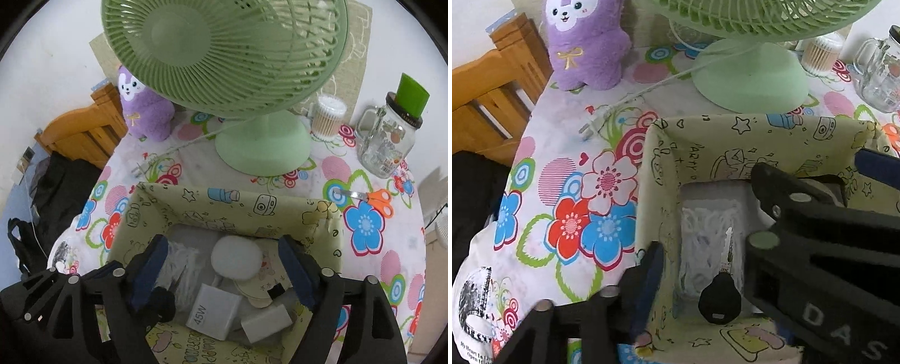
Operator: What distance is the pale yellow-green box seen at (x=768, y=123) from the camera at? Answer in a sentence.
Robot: In this image, the depth of the pale yellow-green box seen at (x=768, y=123) is roughly 15.0 cm.
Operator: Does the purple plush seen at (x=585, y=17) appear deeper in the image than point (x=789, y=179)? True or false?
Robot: true
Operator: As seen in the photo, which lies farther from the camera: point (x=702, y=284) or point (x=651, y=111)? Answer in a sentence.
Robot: From the camera's viewpoint, the farther of point (x=702, y=284) and point (x=651, y=111) is point (x=651, y=111).
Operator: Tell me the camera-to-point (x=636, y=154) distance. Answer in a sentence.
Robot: From the viewpoint of this photo, point (x=636, y=154) is 26.7 cm away.
